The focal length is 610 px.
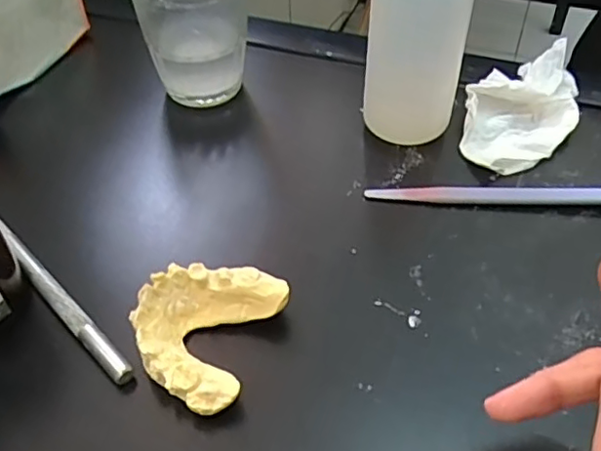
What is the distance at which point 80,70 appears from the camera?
0.41 metres

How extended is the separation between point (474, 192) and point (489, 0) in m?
0.17

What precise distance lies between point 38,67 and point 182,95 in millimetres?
99

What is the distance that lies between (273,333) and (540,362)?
0.11m

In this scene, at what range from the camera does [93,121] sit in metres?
0.42

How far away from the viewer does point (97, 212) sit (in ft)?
1.39

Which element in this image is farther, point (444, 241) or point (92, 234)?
point (92, 234)

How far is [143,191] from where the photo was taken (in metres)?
0.45

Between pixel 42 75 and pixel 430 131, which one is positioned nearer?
pixel 430 131

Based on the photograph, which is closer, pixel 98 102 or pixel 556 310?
pixel 556 310

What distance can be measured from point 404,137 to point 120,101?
0.726 feet

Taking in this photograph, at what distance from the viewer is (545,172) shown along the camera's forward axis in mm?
311

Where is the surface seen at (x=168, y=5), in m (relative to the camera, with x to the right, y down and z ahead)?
(-0.065, -0.108, 0.300)

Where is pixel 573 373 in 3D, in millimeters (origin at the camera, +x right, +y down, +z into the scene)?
(84, 46, 189)

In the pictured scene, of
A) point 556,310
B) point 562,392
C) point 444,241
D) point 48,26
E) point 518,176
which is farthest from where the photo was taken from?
point 48,26

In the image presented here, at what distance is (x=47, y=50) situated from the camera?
14.94 inches

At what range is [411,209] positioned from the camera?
0.973 feet

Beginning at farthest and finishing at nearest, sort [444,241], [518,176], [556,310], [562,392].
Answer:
[518,176], [444,241], [556,310], [562,392]

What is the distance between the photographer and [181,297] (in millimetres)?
244

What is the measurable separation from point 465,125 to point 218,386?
197 millimetres

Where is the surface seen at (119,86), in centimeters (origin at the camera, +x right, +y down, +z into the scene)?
(-12.9, -9.9, 43.6)

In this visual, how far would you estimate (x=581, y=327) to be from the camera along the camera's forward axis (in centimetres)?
24.7

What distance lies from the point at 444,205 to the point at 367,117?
0.213ft
